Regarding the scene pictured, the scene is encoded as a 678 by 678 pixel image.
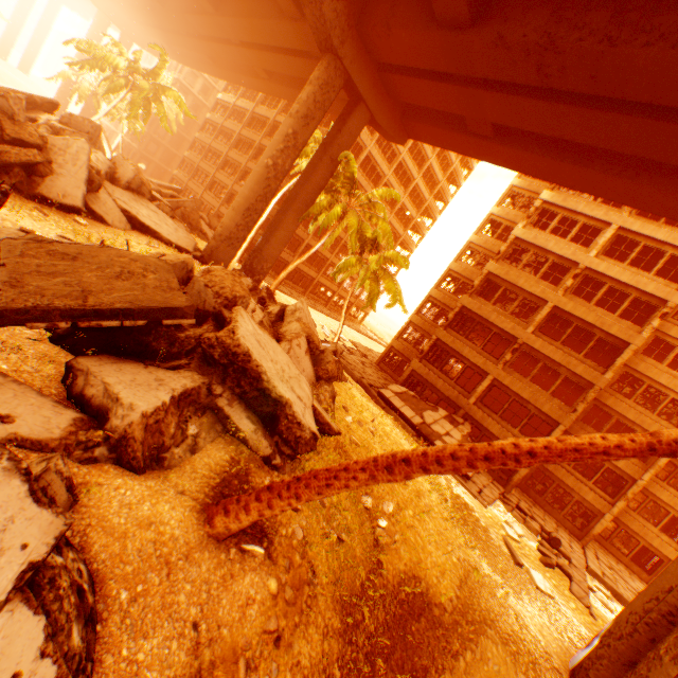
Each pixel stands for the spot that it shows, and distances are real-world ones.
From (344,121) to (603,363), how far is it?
2747cm

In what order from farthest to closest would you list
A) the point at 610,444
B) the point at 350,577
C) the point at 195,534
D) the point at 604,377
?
the point at 604,377, the point at 350,577, the point at 195,534, the point at 610,444

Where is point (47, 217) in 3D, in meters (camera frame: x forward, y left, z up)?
(11.67, 10.05, 4.18)

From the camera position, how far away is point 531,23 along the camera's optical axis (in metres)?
12.3

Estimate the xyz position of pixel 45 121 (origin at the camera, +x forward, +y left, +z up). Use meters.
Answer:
(17.09, 14.82, 10.98)

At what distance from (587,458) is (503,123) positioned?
1863 cm

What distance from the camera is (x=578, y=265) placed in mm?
21781

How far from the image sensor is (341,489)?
14.4ft

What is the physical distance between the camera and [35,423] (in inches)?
175

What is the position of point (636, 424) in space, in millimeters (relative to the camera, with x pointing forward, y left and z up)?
(22500, -19723, -5660)

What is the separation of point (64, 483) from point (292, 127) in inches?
793

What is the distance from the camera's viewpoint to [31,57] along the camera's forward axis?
55969 mm

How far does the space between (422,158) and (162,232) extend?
39.6 m

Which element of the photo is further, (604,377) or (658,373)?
(658,373)

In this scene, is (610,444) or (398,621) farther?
(398,621)

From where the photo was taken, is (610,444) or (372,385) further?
(372,385)

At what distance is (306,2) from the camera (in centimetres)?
1658

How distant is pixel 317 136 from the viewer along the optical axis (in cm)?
2823

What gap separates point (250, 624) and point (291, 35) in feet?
97.0

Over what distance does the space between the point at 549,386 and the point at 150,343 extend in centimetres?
3692

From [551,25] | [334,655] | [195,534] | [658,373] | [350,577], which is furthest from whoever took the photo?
[658,373]

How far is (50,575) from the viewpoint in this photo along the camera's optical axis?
3.00 m

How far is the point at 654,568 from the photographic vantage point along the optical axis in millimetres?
24062
